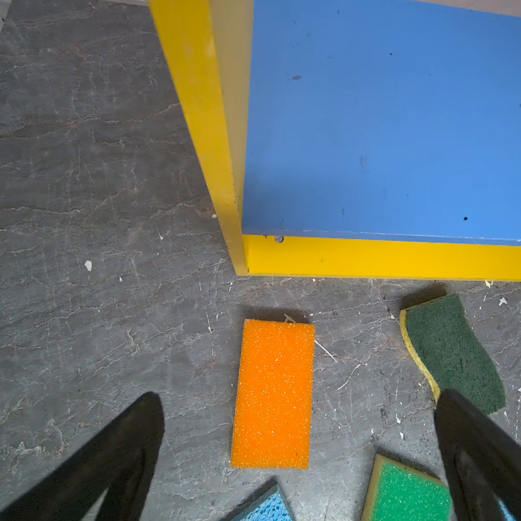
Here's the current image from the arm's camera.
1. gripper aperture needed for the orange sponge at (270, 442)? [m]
For the orange sponge at (270, 442), the width is 0.07 m.
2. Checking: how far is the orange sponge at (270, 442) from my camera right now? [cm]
The orange sponge at (270, 442) appears at a camera distance of 26 cm.
